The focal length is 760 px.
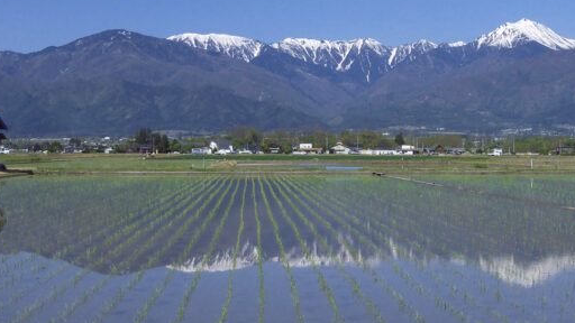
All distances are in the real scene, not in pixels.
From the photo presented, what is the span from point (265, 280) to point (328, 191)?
21251 millimetres

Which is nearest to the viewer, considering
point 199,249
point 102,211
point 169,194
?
point 199,249

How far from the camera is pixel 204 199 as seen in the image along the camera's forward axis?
28847mm

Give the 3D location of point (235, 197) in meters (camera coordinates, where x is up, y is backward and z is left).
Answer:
(-1.42, -29.83, 2.04)

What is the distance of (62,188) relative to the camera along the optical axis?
33325mm

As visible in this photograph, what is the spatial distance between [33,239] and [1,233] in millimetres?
1392

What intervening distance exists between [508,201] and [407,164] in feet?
120

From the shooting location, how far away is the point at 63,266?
13.8m

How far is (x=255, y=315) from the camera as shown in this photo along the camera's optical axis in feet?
33.9

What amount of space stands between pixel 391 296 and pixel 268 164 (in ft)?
183

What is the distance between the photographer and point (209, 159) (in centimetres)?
7847

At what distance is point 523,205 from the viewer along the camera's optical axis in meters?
26.4

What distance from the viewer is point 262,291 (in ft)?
39.2

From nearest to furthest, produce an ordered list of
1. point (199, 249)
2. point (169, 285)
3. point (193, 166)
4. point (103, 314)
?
point (103, 314) → point (169, 285) → point (199, 249) → point (193, 166)

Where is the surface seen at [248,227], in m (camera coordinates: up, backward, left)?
(-1.73, -20.19, 1.02)

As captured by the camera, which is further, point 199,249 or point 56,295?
point 199,249

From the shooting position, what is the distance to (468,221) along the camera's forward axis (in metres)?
21.4

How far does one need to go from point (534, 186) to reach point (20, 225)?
84.0ft

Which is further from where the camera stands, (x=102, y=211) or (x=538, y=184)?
(x=538, y=184)

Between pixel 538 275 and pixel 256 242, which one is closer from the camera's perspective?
pixel 538 275

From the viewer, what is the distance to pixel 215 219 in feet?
72.1

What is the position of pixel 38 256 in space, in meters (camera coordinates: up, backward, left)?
(-1.84, -14.97, 4.86)

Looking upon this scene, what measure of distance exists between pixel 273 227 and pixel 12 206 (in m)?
9.77
